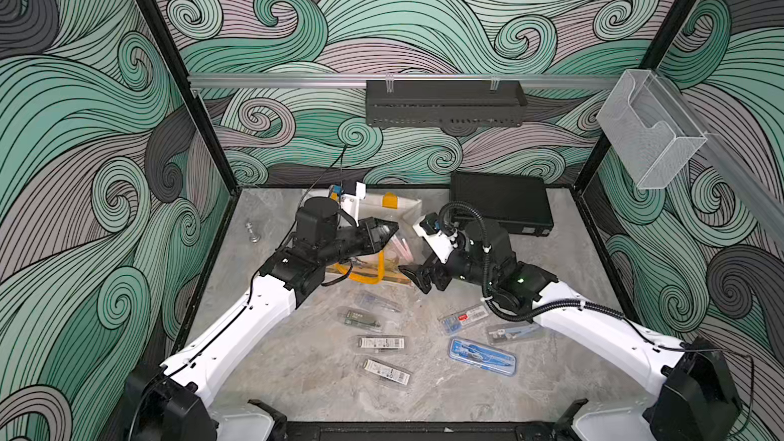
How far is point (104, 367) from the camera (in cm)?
72.0
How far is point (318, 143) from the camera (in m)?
1.164
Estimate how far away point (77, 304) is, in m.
0.664
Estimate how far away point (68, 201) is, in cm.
64.2
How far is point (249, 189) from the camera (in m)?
1.243
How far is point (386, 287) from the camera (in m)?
0.987
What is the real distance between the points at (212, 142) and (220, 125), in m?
0.056
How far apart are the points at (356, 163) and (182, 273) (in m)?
0.602
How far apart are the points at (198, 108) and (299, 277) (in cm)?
73.4
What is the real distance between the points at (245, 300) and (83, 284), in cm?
40.6
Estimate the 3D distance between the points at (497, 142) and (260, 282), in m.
0.883
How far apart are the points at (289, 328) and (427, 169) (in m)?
0.661
